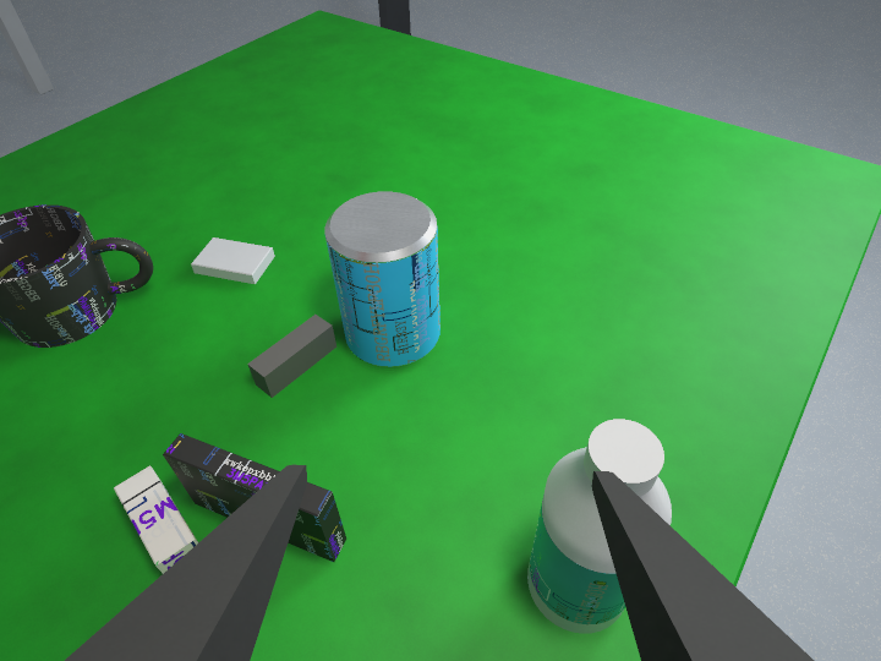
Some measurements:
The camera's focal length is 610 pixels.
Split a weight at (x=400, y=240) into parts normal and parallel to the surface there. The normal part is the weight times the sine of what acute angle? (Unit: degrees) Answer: Roughly 90°.
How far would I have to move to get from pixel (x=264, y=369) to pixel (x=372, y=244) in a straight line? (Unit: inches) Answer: Roughly 4.8 inches.
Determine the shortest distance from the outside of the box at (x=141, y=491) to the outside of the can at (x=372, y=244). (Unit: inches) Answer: Roughly 6.1 inches.
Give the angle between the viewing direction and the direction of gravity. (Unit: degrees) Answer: Roughly 43°.
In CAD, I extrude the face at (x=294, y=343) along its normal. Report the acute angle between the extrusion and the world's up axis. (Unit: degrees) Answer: Roughly 1°.
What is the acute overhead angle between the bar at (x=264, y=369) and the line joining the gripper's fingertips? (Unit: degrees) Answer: Roughly 51°.
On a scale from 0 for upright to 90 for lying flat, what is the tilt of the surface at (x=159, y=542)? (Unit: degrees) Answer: Roughly 90°.
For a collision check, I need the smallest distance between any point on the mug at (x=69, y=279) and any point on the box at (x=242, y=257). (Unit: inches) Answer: Roughly 1.5 inches.
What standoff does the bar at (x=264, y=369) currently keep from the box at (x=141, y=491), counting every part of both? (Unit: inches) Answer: Roughly 3.5 inches.
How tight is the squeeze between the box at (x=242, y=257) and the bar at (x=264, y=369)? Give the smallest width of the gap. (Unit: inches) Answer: Roughly 3.4 inches.
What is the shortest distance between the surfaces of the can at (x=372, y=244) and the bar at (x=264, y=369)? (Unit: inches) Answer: Roughly 0.3 inches.
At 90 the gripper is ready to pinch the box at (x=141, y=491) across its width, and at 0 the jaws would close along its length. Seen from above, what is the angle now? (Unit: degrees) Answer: Roughly 48°.
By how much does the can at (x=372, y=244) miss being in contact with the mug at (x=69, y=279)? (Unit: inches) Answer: Roughly 6.3 inches.
